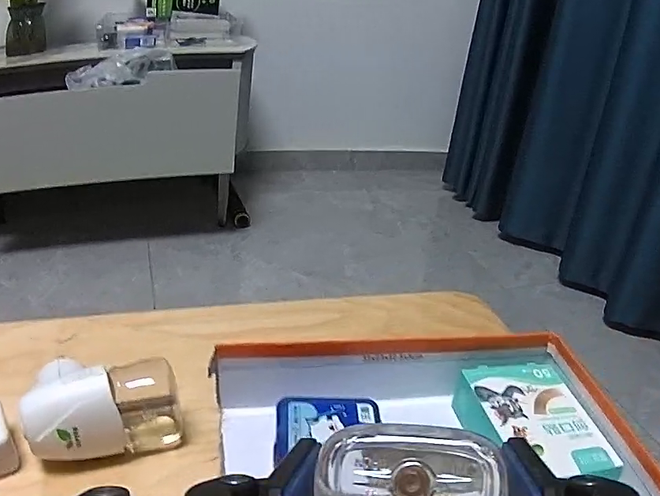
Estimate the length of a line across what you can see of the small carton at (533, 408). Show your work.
Actual span ≈ 10.7 cm
Edge pixels: (462, 370), (613, 450)
Span in pixels = √((613 - 462)² + (450 - 370)²) = 171 px
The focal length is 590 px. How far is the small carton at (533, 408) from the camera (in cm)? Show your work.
Depth = focal length × actual span / span in pixels = 590 × 10.7 / 171 = 36.9 cm
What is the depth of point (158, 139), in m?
1.11
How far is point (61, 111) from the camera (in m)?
0.98
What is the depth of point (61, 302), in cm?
103.5
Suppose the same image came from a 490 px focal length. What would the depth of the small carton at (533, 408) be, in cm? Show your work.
Depth = focal length × actual span / span in pixels = 490 × 10.7 / 171 = 30.7 cm
